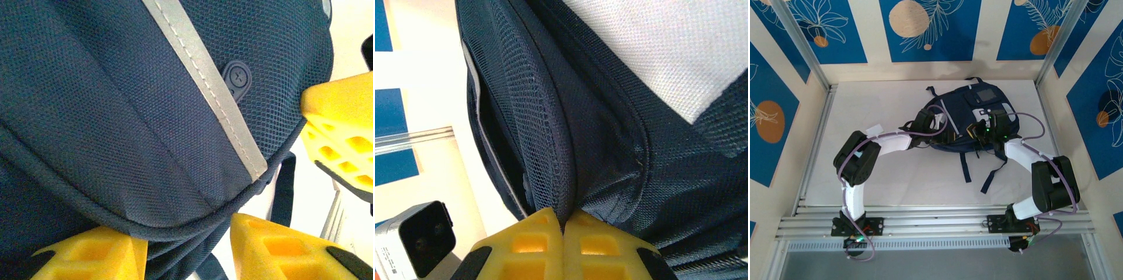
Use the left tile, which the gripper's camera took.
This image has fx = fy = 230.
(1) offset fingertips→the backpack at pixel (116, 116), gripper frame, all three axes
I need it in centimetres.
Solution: 2.2 cm to the left, 4.8 cm up and 0.5 cm back
